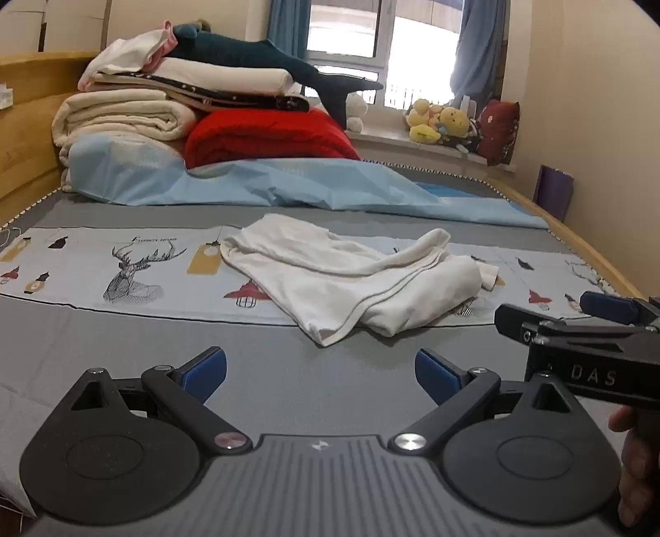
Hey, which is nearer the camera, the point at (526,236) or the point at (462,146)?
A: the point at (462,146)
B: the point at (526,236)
B

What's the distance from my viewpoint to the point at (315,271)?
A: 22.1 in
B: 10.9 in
A

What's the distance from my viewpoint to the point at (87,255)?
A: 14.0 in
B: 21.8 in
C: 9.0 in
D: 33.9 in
B

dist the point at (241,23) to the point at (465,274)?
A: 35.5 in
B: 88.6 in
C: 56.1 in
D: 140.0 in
C

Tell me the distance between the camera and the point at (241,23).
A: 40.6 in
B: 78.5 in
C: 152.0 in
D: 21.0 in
A

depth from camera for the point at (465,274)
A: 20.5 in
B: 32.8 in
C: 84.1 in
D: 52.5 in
A

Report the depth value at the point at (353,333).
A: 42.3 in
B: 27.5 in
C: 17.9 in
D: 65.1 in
C

